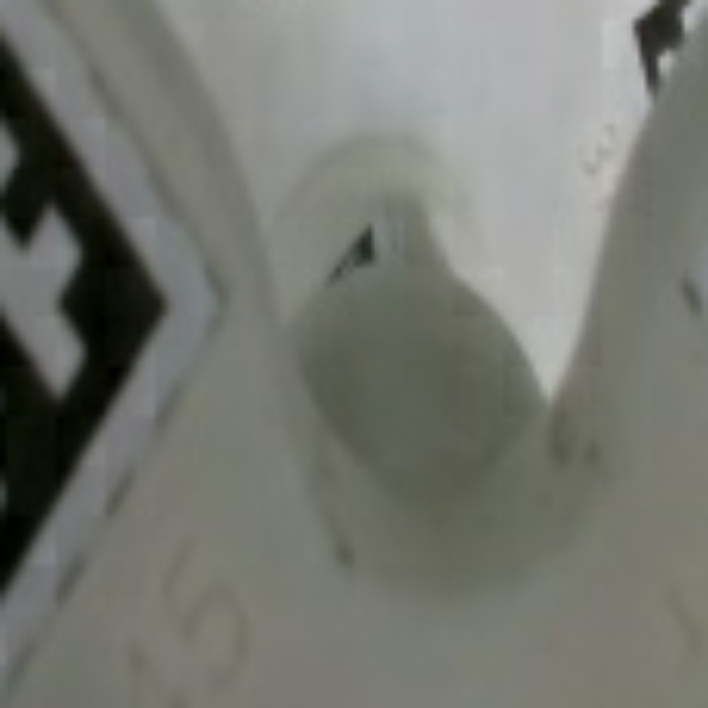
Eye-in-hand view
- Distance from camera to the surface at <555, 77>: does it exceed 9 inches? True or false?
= False.
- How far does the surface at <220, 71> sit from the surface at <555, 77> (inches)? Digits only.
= 2.2
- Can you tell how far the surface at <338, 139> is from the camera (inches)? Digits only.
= 6.3
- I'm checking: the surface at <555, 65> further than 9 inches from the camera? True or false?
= False.
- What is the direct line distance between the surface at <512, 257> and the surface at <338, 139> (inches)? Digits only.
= 1.2
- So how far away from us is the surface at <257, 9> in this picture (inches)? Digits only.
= 6.2
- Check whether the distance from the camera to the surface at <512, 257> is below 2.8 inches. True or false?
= False.
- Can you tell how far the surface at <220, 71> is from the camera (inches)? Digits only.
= 6.2
